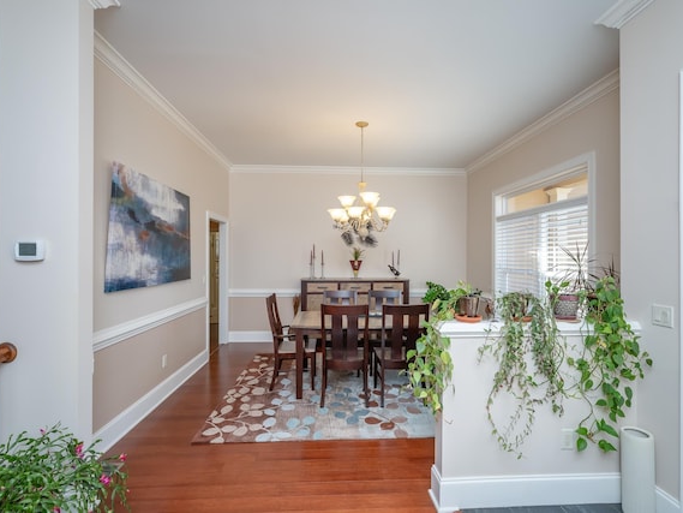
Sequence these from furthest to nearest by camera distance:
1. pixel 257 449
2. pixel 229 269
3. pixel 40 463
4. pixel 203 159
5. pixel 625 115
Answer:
pixel 229 269, pixel 203 159, pixel 257 449, pixel 625 115, pixel 40 463

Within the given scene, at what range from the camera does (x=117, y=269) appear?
2545mm

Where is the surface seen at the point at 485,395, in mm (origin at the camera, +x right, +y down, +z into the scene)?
(807, 779, 1880)

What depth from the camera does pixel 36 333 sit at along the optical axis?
5.45 ft

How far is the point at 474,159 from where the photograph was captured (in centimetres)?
503

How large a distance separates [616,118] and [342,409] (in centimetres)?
334

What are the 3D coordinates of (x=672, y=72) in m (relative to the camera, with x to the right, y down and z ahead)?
(1.71, -0.94, 1.71)

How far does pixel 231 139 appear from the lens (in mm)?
4230

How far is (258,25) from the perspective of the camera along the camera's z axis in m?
2.15

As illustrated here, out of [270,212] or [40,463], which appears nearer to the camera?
[40,463]

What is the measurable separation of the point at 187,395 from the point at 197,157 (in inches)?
105

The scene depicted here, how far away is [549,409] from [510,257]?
2.85 metres

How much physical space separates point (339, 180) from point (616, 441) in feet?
14.9

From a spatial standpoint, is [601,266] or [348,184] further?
[348,184]

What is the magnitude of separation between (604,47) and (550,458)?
8.96 feet

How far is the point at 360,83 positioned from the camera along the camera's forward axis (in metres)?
2.82

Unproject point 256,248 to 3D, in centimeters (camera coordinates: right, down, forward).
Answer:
(-136, -13, 548)

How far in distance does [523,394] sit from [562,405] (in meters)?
0.25

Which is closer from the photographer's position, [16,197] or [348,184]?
[16,197]

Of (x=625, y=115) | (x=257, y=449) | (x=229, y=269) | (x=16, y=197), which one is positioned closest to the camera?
(x=16, y=197)

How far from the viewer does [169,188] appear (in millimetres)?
3368

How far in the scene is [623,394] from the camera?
190 centimetres

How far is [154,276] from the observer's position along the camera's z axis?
10.1 feet
